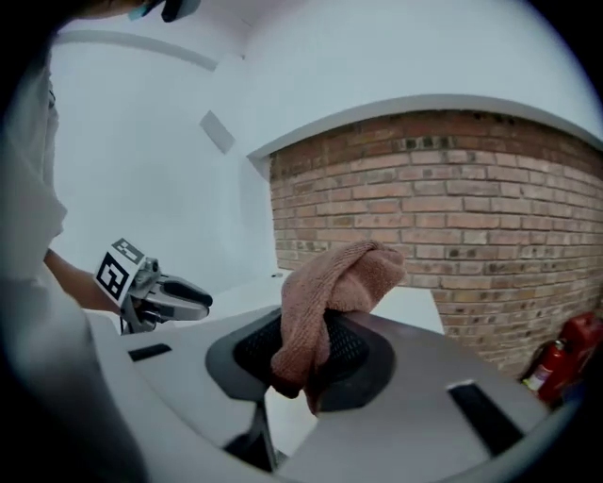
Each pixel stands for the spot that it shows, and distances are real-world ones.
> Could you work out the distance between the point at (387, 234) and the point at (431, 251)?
About 185 mm.
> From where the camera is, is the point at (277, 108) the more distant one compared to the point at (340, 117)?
Yes.
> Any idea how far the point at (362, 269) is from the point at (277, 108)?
About 813 mm.
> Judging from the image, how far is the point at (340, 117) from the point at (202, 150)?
About 730 mm.
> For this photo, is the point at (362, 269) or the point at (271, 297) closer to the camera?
The point at (362, 269).
